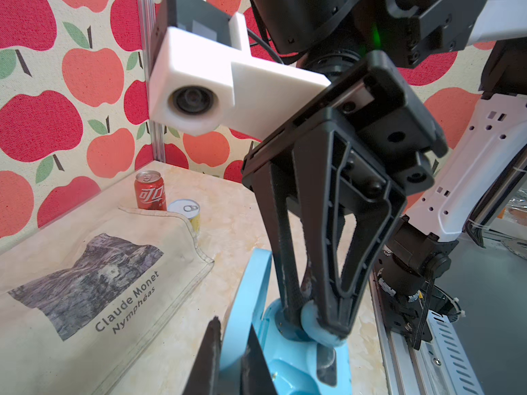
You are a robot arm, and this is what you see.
How wide does the hand have to open to take the cola can at (x=151, y=192)?
6.3 cm
Any idea how far the held blue earbud at (x=310, y=316) is from the cola can at (x=151, y=192)?
46.7 cm
Which is more close to camera, the held blue earbud at (x=310, y=316) or the cola can at (x=151, y=192)?
the held blue earbud
